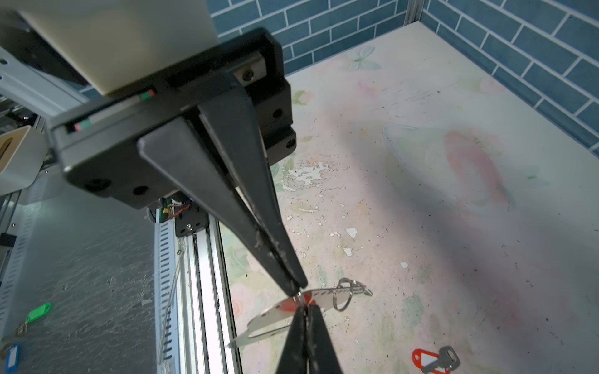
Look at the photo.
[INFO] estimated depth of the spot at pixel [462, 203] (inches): 15.2
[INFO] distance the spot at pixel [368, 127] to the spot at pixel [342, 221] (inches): 9.0
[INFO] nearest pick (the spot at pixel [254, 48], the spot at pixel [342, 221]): spot at pixel [254, 48]
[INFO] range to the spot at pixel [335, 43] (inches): 26.1
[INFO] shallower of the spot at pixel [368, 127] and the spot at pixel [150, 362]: spot at pixel [150, 362]
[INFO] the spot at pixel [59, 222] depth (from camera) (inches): 20.5
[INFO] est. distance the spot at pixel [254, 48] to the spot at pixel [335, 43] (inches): 28.0
